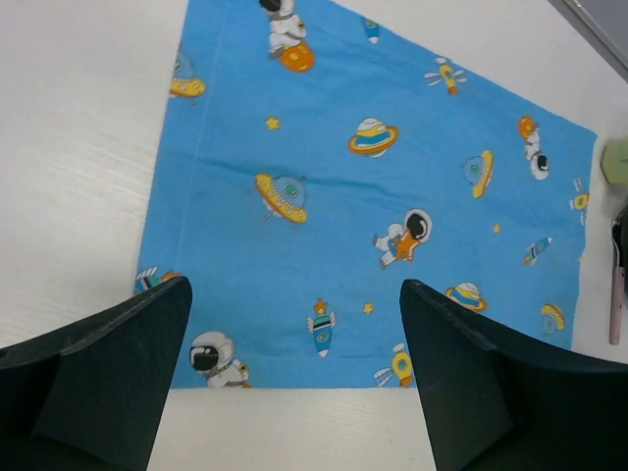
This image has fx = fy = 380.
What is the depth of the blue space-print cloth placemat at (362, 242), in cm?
36.4
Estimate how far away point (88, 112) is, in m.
0.267
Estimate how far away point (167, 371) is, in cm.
12.7
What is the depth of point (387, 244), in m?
0.374
